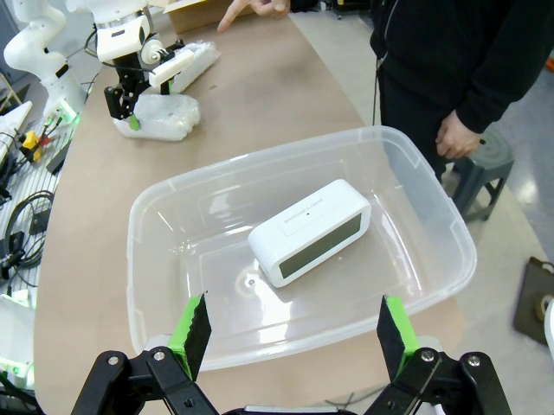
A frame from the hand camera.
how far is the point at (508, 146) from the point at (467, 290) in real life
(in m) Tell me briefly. It's about 0.633 meters.
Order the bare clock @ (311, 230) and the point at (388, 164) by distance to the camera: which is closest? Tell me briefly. the bare clock @ (311, 230)
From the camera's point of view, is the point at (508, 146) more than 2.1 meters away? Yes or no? No.
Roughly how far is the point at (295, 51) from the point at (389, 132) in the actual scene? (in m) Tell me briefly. Estimated: 0.436 meters.
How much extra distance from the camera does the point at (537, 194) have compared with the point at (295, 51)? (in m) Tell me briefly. 0.693 meters farther.
